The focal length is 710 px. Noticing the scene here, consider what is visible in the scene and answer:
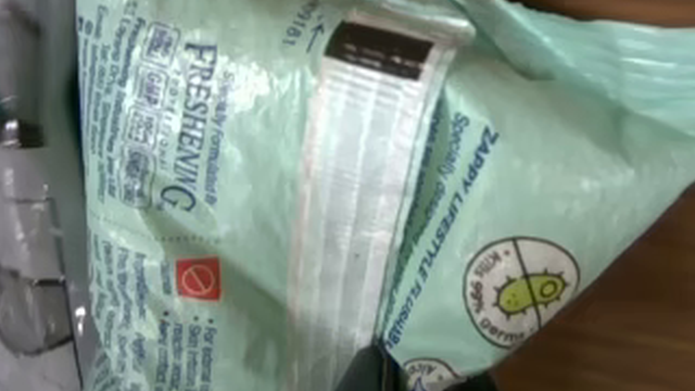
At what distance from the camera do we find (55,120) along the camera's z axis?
116mm

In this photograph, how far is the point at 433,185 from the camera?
81 millimetres

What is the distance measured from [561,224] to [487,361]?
0.061ft

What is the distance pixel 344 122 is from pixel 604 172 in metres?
0.030

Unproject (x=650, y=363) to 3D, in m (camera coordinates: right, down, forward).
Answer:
(0.046, 0.025, 0.105)

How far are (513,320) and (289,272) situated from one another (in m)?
0.030

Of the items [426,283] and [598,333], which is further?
[598,333]

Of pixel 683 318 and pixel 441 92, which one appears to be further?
pixel 683 318

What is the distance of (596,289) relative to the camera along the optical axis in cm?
10.4

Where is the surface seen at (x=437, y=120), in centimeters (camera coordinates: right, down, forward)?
(1.0, -0.9, 7.9)

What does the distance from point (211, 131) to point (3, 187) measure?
0.164 feet

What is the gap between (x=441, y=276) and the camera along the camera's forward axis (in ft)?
0.274

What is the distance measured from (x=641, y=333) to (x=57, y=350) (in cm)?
10.4

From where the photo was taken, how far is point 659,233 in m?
0.097

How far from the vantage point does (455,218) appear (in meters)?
0.081

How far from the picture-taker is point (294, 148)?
8.7 centimetres

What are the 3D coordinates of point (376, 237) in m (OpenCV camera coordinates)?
(0.004, 0.005, 0.086)

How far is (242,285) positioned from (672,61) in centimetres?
6.3

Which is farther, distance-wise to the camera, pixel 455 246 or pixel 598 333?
pixel 598 333

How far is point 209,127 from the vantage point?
92mm

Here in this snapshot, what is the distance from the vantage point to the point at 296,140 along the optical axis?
8.7 centimetres
